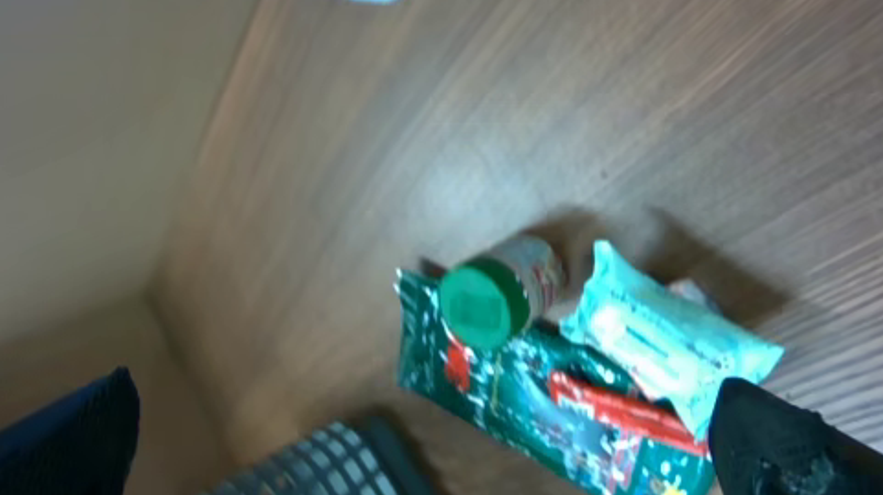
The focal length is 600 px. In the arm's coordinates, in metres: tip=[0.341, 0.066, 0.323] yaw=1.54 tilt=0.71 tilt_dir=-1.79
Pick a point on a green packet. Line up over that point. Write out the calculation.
Green packet: at (652, 481)
Where the gripper would land: (801, 116)
Error right in the picture ≈ -0.048 m
Error up in the picture ≈ -0.282 m
Picture right, in the arm's axes = (cos(yaw), sin(yaw)) = (cos(1.54), sin(1.54)) = (0.031, 1.000)
Picture up, in the arm's axes = (-sin(yaw), cos(yaw)) = (-1.000, 0.031)
Move = error right × picture right + error up × picture up = -0.048 × (0.031, 1.000) + (-0.282) × (-1.000, 0.031) = (0.281, -0.057) m
Goal = tip + move = (0.341, 0.066) + (0.281, -0.057) = (0.622, 0.009) m
Distance to move = √(0.281² + (-0.057)²) = 0.287 m
Lined up before the move (within 0.02 m)? 0.287 ≥ 0.02, so no
